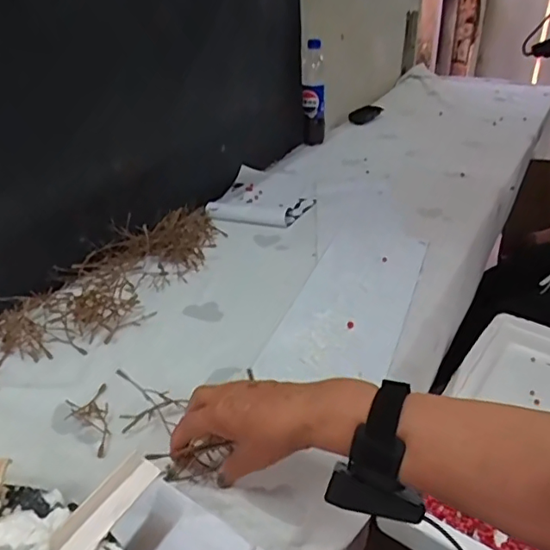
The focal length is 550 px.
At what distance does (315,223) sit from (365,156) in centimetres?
34.0

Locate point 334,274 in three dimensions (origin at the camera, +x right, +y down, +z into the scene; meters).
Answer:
(0.084, -0.001, 0.774)

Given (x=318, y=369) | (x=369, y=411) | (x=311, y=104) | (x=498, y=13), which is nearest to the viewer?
(x=369, y=411)

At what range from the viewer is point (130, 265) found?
2.623 feet

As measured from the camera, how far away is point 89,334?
26.22 inches

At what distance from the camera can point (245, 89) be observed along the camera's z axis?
106.5 centimetres

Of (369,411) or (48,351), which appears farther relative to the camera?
(48,351)

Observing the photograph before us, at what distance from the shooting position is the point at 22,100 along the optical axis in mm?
736

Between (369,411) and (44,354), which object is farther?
(44,354)

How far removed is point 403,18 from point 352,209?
88.1cm

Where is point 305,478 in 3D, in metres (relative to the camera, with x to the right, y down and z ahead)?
(0.026, 0.174, 0.471)

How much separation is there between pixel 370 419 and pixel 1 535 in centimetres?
26.0

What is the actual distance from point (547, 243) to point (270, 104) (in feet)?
2.534

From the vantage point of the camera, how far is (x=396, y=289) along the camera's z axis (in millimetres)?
759

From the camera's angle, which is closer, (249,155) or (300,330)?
(300,330)

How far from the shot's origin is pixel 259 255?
2.797 ft

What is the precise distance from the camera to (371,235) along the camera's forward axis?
2.894 ft

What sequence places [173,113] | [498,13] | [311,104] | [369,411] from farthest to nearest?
[498,13] > [311,104] > [173,113] > [369,411]

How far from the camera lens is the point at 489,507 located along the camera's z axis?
0.341 m

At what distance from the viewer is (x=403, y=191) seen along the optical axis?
3.426 ft

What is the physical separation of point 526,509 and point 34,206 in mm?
674

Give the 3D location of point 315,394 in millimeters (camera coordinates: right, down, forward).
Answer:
(30, 89, 411)

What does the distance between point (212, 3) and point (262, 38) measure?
137 millimetres
